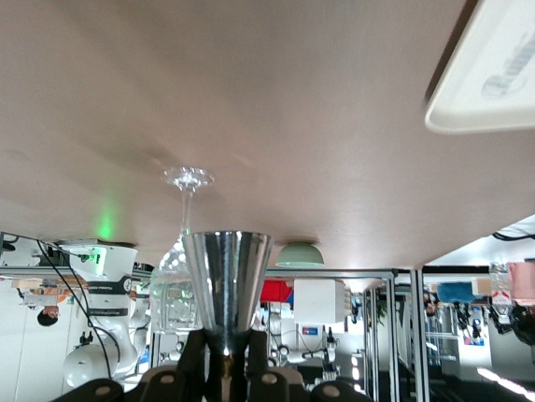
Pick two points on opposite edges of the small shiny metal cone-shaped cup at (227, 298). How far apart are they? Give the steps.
Real size ≈ 5.0 cm
Opposite edges: (227, 231), (227, 354)
Size in pixels = 354 - 231 = 123 px
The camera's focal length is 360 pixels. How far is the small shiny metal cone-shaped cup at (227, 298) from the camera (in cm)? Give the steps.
Distance = focal length * real size / size in pixels = 360 * 5.0 / 123 = 14.6 cm
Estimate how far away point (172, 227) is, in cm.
81.4
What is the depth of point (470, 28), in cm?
20.1
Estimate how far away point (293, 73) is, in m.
0.25
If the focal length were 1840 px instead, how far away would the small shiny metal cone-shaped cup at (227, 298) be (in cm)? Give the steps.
Distance = focal length * real size / size in pixels = 1840 * 5.0 / 123 = 74.8 cm
